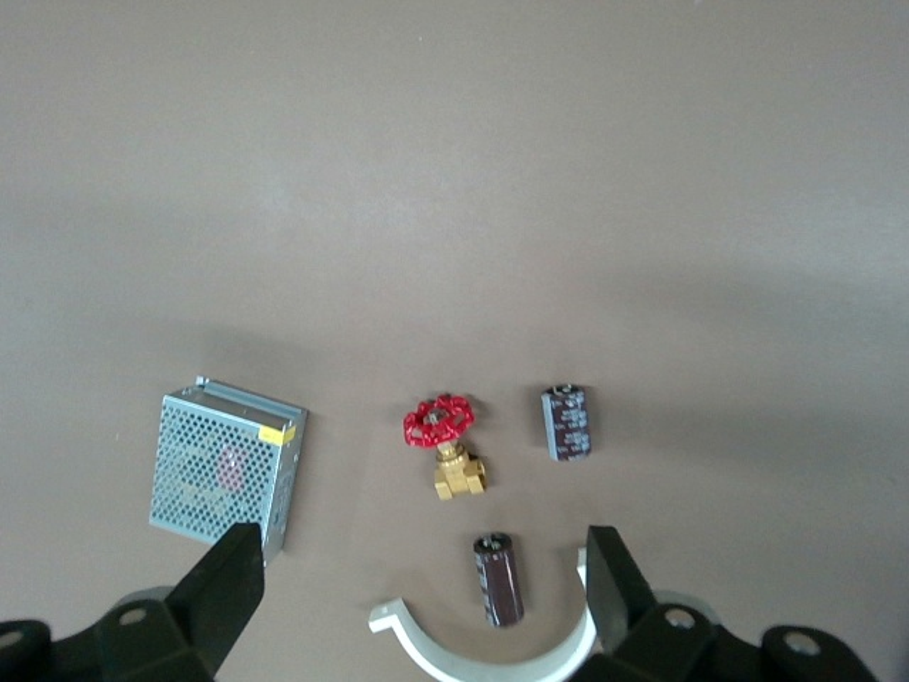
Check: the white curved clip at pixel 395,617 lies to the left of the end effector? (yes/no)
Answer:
yes
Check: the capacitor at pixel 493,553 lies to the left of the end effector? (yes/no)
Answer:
no
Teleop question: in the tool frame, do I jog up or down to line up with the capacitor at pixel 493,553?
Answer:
Move the gripper down.
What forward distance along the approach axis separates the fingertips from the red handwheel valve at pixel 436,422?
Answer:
Around 21.3 cm to go.
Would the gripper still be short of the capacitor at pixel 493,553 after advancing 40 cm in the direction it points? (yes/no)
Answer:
no
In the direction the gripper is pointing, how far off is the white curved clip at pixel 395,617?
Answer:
Something like 25.0 cm.
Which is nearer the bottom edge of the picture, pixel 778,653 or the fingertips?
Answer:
Pixel 778,653 is nearer the bottom of the picture than the fingertips.
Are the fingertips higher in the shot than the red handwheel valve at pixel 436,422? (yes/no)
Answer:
No.
